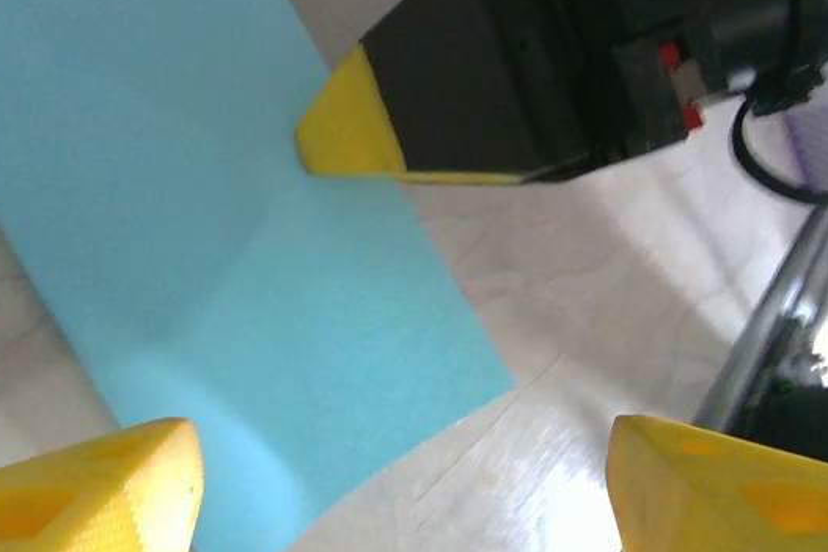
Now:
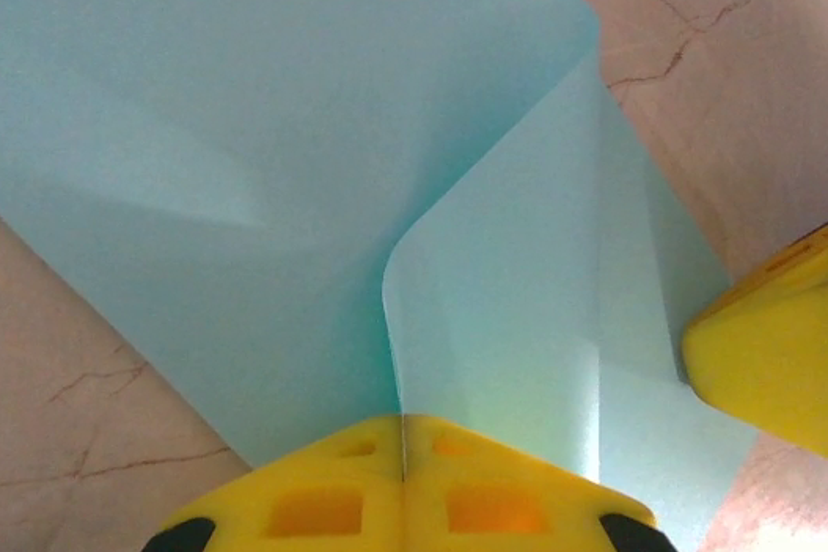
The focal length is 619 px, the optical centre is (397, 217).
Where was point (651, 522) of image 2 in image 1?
on the gripper
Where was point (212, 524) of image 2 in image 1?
on the gripper
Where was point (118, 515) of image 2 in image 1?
out of view
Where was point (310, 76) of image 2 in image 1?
[112, 64]
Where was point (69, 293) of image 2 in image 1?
out of view
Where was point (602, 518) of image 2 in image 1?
on the gripper
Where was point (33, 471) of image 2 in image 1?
out of view
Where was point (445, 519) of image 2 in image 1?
on the gripper
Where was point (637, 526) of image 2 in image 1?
on the gripper
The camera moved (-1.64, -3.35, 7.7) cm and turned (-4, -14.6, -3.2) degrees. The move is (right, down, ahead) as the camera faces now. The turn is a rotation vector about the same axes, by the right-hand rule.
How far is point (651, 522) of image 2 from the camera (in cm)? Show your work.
Same point in image 1: it moves with the camera, so can't triangulate
Depth by eye ≈ 6.3 cm
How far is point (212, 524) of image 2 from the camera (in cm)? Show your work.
Same point in image 1: it moves with the camera, so can't triangulate
Depth by eye ≈ 6.3 cm
